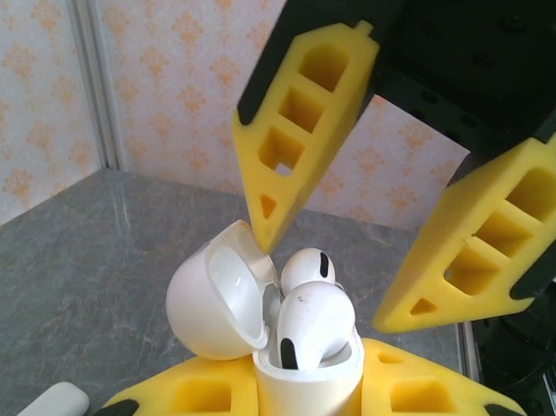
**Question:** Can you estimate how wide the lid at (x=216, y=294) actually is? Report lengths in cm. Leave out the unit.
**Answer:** 2.3

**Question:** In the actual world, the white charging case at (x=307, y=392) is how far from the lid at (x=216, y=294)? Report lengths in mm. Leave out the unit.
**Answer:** 24

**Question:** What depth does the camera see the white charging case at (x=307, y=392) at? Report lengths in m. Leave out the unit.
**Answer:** 0.069

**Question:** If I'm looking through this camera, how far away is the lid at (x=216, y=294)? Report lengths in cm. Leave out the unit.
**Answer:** 7.1

